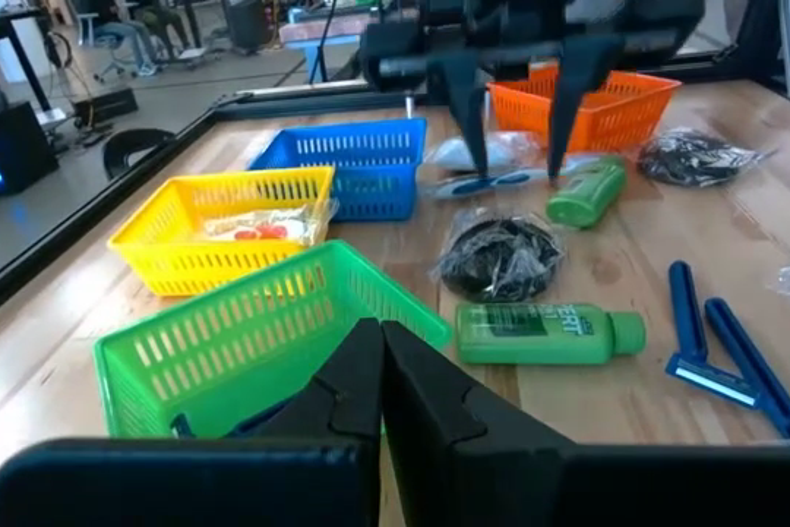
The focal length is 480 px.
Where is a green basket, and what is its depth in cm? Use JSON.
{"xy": [209, 360], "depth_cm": 28.5}
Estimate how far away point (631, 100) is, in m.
0.44
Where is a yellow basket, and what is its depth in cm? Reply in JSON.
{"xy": [183, 268], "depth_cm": 35.4}
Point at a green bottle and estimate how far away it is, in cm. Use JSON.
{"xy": [512, 334], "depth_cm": 26.1}
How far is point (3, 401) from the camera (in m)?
0.31
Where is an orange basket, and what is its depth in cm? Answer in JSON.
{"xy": [619, 110], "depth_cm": 44.4}
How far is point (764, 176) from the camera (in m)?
0.40
